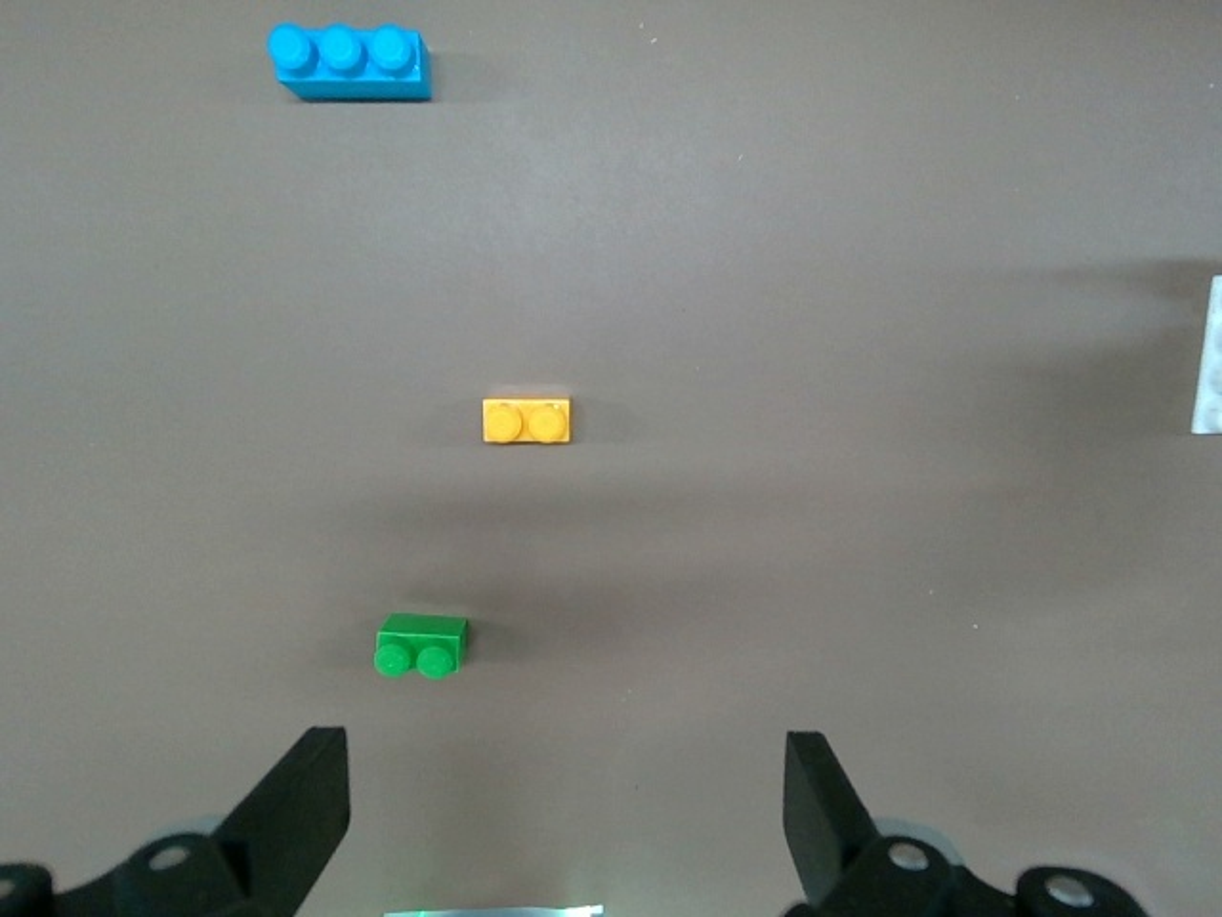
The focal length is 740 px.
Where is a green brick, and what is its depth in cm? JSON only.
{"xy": [426, 644], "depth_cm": 56.6}
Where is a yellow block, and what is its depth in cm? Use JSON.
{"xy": [510, 419], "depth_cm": 52.9}
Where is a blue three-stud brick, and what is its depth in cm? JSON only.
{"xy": [337, 62], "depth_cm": 47.7}
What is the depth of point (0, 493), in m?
0.566
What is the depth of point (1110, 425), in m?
0.603
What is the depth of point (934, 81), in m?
0.543
